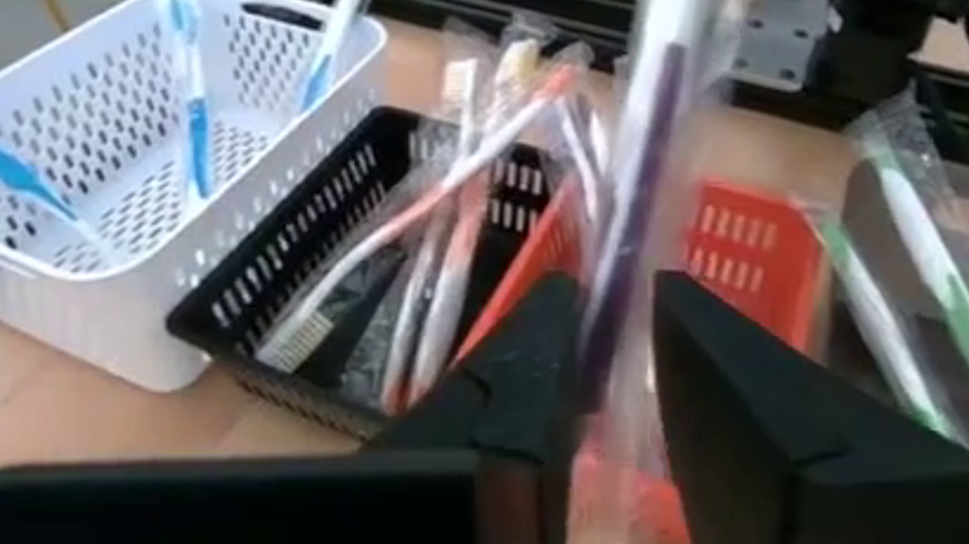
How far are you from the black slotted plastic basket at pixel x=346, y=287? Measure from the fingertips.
235 mm

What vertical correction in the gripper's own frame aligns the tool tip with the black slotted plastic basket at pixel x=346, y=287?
down by 104 mm

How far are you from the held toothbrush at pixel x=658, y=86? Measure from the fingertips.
31 mm

